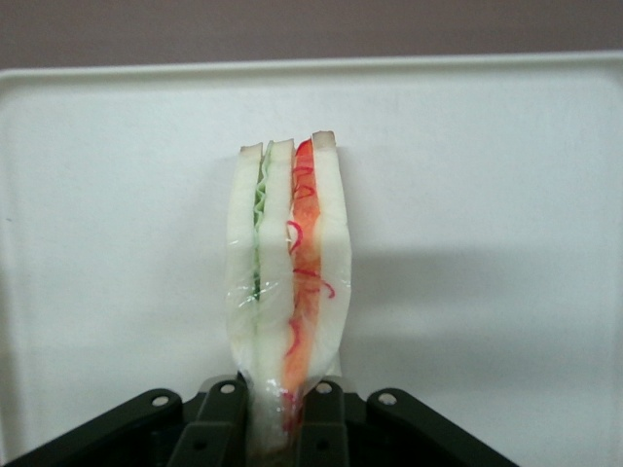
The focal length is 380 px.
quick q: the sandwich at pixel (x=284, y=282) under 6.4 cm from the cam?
no

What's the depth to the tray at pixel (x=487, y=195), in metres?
0.215

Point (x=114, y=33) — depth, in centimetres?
20.4

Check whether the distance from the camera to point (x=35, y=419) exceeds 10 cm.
yes

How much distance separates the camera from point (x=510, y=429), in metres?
0.230

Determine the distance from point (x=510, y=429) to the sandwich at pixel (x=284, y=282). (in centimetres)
19.0

